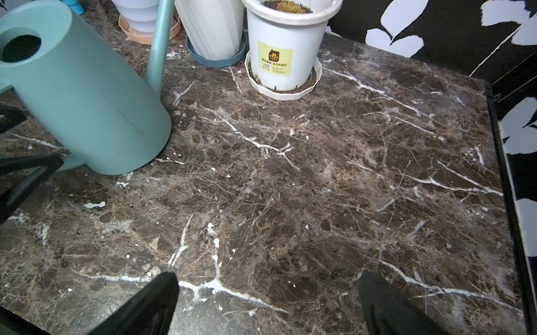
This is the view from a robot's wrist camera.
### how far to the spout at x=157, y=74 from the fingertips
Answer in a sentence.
I'd put it at 32.8 cm.

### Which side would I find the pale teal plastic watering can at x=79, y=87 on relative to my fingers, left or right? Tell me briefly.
Easy: left.

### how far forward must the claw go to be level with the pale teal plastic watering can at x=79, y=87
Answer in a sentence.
It's 16.0 cm.

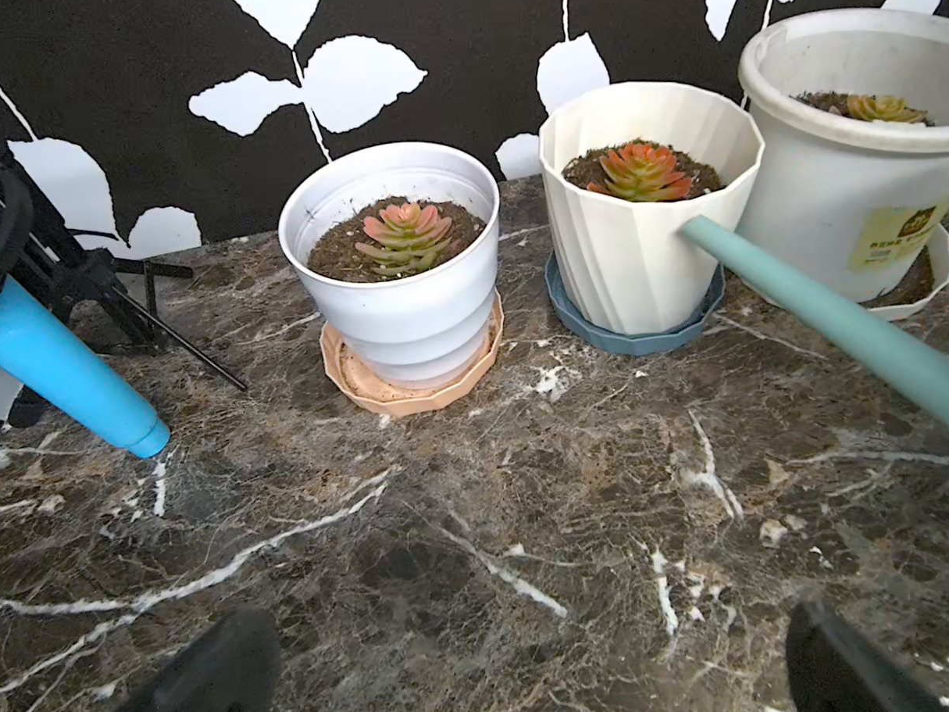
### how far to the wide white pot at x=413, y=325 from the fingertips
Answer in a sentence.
I'd put it at 22.1 cm.

